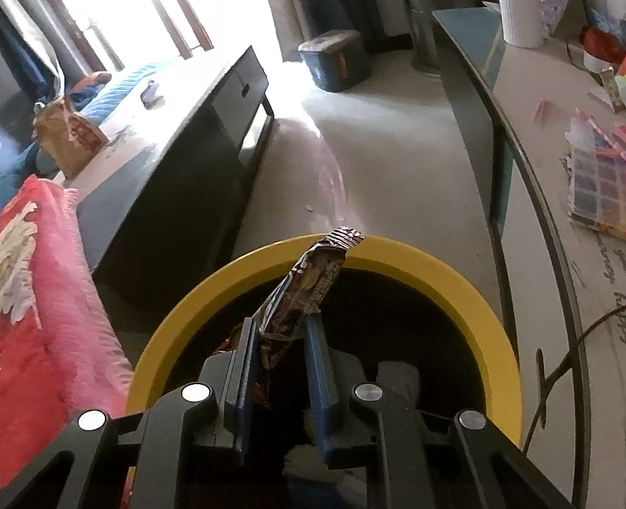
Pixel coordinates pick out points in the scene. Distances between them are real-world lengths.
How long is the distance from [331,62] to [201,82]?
0.69 m

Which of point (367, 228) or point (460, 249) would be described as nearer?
point (460, 249)

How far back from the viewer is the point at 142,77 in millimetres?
1585

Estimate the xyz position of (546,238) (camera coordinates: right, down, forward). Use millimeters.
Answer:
(269, -16, 321)

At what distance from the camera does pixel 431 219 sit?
89.9 centimetres

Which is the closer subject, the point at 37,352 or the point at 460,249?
the point at 37,352

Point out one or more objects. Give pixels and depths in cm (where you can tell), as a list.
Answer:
- desk [607, 339]
- dark low cabinet [189, 141]: 81.8 cm
- brown foil wrapper [312, 278]: 12.8 cm
- white vase [519, 4]

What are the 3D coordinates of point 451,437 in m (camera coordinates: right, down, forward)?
(0.034, 0.043, 0.068)

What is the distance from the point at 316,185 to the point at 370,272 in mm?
920

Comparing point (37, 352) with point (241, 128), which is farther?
point (241, 128)

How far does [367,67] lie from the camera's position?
4.900 ft

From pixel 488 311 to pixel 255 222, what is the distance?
3.222 ft

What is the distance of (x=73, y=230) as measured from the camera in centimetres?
53.2

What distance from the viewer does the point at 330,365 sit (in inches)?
3.50

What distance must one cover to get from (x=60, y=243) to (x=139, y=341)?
0.928 feet

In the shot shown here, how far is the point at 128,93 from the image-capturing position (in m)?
1.47

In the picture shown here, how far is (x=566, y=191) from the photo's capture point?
0.30 metres

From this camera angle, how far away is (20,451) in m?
0.14
